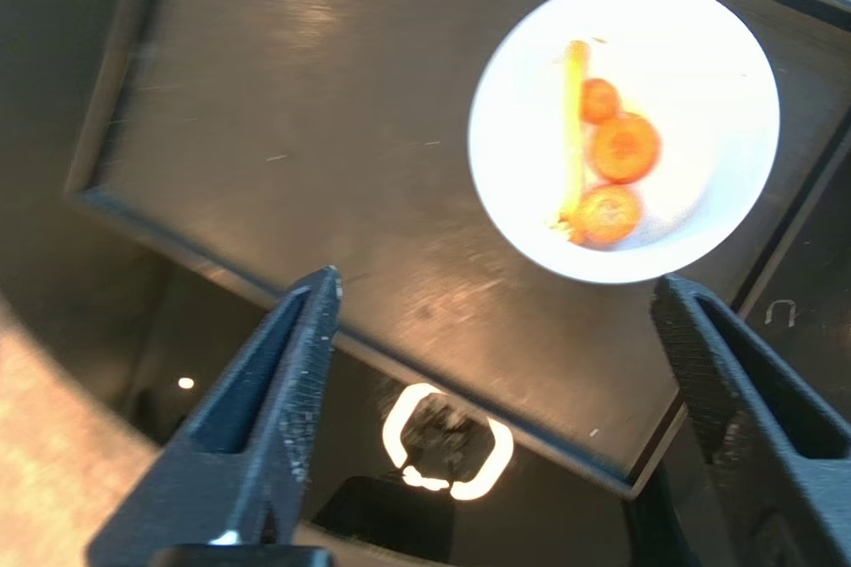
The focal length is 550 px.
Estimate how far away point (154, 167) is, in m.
0.324
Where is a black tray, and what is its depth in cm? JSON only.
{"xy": [271, 160], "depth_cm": 30.9}
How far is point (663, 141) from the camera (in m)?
0.260
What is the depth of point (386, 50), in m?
0.286
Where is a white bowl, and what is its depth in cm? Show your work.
Pixel: (679, 56)
Opposite edges: (468, 141), (777, 141)
Apparent size = 777 − 468 = 309 px
Actual size ≈ 12.5 cm
Distance = focal length × actual size / apparent size = 550 × 12.5 / 309 = 22.2 cm
